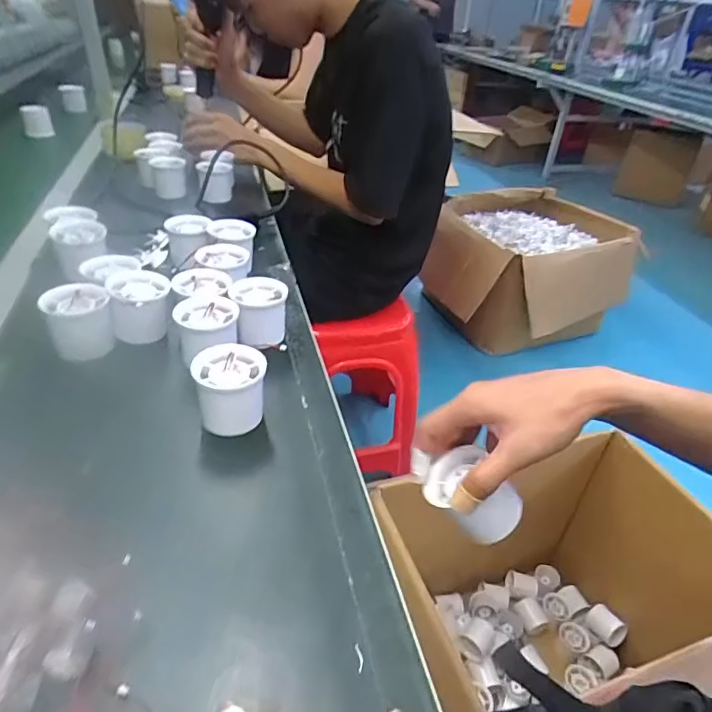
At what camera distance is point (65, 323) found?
44.7cm

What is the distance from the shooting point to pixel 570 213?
227.4 cm

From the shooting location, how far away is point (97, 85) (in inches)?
46.91

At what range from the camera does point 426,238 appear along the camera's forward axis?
1.06 metres

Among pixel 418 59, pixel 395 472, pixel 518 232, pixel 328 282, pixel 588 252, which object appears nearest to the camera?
pixel 418 59

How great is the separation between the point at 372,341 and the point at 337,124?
0.43m

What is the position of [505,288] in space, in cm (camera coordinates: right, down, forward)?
(53.0, -23.9, 177.8)

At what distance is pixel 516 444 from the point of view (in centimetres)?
33.4

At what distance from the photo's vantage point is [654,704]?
0.39 metres

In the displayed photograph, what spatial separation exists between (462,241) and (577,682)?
1.23 meters

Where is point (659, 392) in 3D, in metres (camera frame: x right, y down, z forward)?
(0.206, 0.025, 0.341)

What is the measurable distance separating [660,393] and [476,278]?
4.748ft

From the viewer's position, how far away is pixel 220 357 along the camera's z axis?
409 millimetres

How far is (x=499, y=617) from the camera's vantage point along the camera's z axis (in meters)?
1.01

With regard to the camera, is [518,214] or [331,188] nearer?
[331,188]

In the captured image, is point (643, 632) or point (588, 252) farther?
point (588, 252)

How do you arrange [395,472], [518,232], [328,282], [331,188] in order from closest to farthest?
[331,188] → [328,282] → [395,472] → [518,232]

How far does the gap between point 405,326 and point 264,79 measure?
3.781 ft

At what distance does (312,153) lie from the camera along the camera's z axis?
1.16 m

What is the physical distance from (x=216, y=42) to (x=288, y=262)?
1.806ft

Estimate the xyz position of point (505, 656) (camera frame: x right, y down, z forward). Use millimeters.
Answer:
(138, 276, 462)

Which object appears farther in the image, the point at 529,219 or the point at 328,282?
the point at 529,219

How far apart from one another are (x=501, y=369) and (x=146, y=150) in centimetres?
150.1
